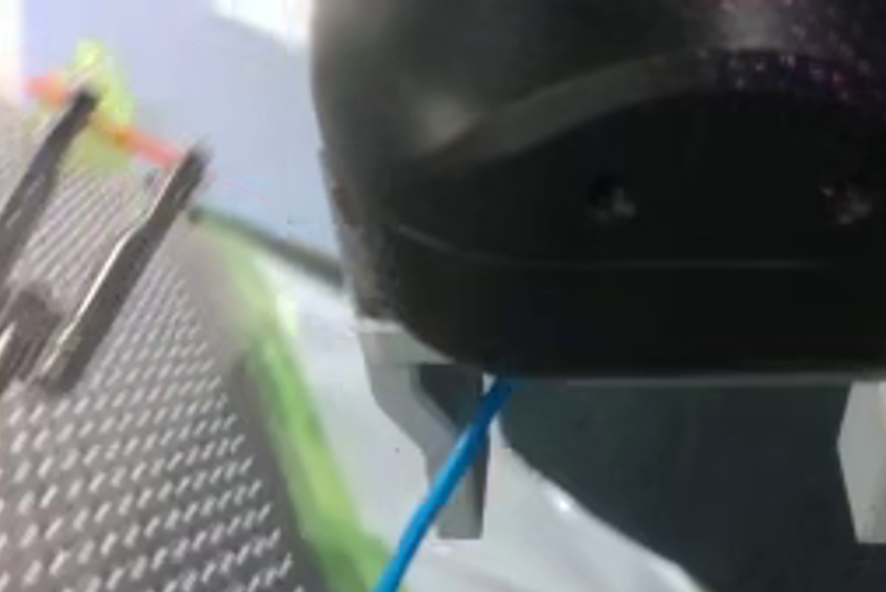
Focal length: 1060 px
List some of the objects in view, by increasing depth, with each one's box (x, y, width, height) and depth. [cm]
- yellow-green object: [39, 42, 98, 130]; 81.3 cm
- orange stick: [28, 77, 154, 91]; 91.0 cm

